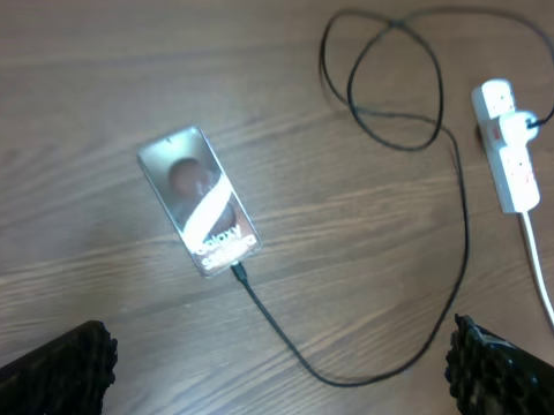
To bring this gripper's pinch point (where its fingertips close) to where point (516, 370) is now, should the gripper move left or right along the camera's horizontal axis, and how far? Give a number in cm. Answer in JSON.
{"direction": "right", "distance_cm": 4.4}

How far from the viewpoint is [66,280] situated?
396 mm

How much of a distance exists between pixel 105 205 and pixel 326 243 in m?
0.268

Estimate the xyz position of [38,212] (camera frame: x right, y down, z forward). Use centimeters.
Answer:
(-24.9, 0.5, 39.5)

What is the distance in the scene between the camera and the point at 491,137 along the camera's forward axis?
0.563 metres

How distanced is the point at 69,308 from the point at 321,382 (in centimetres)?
30.6

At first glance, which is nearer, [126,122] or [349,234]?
[126,122]

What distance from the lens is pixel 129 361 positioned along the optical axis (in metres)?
0.407

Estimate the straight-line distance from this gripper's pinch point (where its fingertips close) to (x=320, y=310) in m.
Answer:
0.401

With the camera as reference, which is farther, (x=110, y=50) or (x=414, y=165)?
(x=414, y=165)

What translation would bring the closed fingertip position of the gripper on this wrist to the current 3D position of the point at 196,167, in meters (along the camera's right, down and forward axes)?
(-0.094, -0.080, 0.345)

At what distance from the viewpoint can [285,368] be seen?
0.459 metres

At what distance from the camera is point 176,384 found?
1.376 feet

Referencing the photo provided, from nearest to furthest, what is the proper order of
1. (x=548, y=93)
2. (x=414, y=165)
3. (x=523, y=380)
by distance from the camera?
(x=523, y=380)
(x=414, y=165)
(x=548, y=93)

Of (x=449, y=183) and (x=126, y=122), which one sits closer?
(x=126, y=122)

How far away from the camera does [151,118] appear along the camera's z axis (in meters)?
0.439

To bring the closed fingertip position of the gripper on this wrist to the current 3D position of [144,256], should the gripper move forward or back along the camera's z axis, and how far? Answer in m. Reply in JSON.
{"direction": "forward", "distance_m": 0.327}

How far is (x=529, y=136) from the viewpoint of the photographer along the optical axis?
549mm

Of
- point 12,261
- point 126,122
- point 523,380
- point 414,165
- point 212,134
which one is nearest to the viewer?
point 523,380

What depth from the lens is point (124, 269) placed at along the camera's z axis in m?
0.414

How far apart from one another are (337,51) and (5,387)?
0.541 m

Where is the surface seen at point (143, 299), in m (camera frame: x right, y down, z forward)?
(-0.147, 0.102, 0.418)

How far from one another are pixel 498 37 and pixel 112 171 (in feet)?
2.118

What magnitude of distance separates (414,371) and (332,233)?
0.227m

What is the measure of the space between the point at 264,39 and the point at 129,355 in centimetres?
41.7

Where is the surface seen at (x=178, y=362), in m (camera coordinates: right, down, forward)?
(-0.111, 0.174, 0.422)

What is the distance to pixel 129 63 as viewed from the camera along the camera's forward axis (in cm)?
43.8
